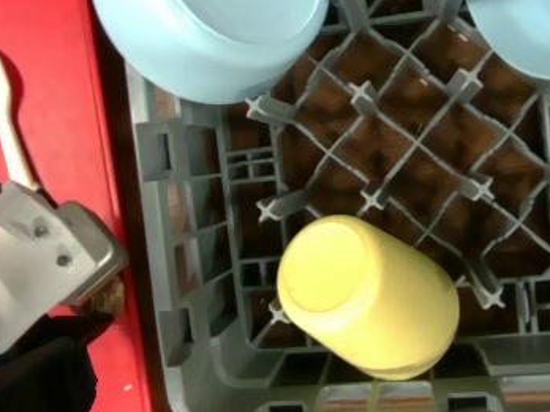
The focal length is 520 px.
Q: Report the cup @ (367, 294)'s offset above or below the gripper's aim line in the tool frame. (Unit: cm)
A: down: 7.0 cm
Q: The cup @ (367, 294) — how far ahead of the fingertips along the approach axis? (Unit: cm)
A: about 11.3 cm
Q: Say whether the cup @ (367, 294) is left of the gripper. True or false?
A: false
